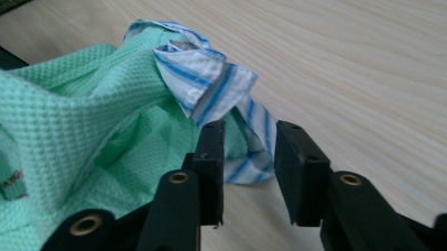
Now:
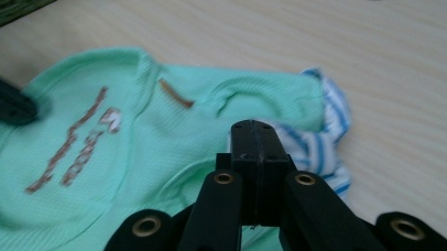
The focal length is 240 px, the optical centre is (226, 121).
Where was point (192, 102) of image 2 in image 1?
moved
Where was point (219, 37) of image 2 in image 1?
[267, 19]
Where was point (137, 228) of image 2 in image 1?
on the gripper
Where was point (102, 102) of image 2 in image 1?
hidden
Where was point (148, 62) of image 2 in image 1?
moved
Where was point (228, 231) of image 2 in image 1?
on the gripper
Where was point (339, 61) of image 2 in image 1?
[418, 52]
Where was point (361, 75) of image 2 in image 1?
out of view
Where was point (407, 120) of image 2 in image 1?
out of view
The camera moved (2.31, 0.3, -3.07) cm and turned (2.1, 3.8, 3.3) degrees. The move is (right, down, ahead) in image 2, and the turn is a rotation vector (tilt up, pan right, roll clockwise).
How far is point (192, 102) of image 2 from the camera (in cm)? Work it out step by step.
In image 1: it moved, so can't triangulate
Depth ≈ 19.5 cm
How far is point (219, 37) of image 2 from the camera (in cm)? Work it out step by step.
In image 1: (267, 19)
Lens distortion: small
Corrected for the turn = (267, 19) rotated by (-2.1, -3.8, -3.3) degrees = (245, 28)
Parallax in x = 245 − 219 = 26 px
Pixels from centre = 245 − 226 = 19 px
Depth = (focal length × move right − pixels from centre × move ahead) ÷ parallax = (240 × 2.31 − 19 × (-3.07)) ÷ 26 = (554.4 − (-58.33)) ÷ 26 = 612.73 ÷ 26 = 23.6 cm
